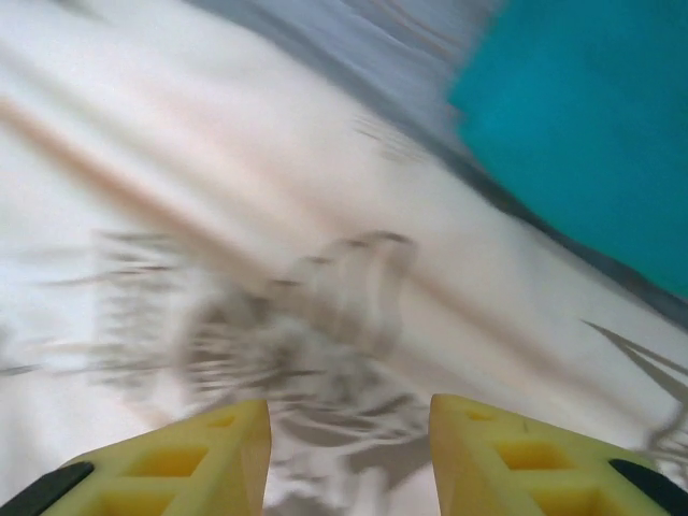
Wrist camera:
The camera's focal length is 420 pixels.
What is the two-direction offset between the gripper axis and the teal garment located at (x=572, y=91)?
5.0 centimetres to the right / 6.6 centimetres up

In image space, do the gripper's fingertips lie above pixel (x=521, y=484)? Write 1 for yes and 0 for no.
1

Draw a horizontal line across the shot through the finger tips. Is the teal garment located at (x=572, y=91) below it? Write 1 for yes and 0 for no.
0

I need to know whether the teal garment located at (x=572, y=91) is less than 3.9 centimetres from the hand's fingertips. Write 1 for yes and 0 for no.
0

